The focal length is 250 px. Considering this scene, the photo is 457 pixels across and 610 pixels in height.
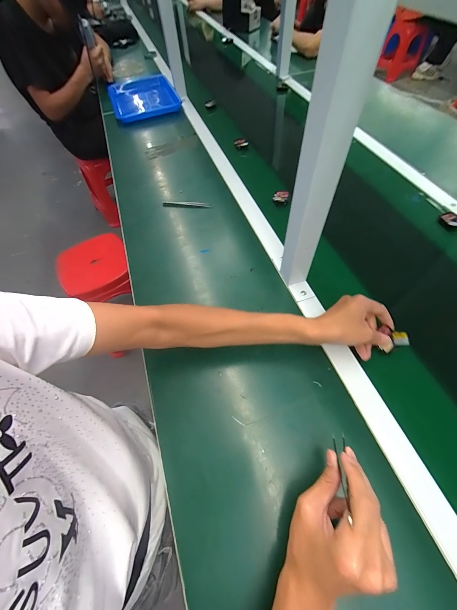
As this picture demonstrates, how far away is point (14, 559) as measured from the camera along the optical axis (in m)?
0.185

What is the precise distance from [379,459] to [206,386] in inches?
10.49

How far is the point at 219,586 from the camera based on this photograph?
292 mm

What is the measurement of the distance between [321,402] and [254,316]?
17.0cm

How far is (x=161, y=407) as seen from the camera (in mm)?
399

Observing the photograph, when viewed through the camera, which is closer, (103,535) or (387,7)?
(387,7)

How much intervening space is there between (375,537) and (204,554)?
0.675ft

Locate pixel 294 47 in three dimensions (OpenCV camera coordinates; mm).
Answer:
(252, -984, 969)

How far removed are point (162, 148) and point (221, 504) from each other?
901mm

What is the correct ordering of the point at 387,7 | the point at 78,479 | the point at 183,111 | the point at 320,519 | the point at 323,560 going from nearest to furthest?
the point at 387,7 → the point at 323,560 → the point at 320,519 → the point at 78,479 → the point at 183,111

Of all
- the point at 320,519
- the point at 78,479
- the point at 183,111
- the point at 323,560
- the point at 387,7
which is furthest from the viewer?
the point at 183,111

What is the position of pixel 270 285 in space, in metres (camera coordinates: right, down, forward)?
(0.084, -0.039, 0.510)

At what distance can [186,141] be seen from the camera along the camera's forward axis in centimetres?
79.1

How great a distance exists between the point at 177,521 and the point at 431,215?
2.533 feet

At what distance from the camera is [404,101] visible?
2.872ft

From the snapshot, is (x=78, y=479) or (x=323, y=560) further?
(x=78, y=479)

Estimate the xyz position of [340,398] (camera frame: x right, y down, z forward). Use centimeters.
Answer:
(17.3, 14.3, 39.1)

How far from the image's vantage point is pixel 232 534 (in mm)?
317

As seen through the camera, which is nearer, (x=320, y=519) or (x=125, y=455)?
(x=320, y=519)

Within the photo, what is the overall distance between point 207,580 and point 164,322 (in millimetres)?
310

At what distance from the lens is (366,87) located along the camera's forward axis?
0.244 m

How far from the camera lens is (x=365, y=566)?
21.3 centimetres

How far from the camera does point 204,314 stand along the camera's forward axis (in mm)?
370
